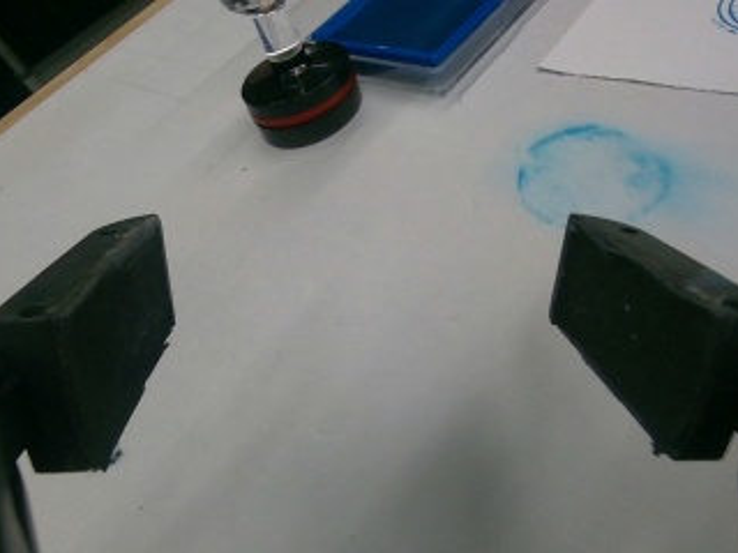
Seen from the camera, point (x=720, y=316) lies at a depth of 6.9 centimetres.
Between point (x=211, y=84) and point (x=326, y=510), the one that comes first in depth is point (x=326, y=510).
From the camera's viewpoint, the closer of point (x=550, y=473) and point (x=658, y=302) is point (x=658, y=302).
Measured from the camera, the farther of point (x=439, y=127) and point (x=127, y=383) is point (x=439, y=127).
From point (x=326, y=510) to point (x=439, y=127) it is 15.0 centimetres.
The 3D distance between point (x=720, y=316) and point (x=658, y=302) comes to 1.1 centimetres.
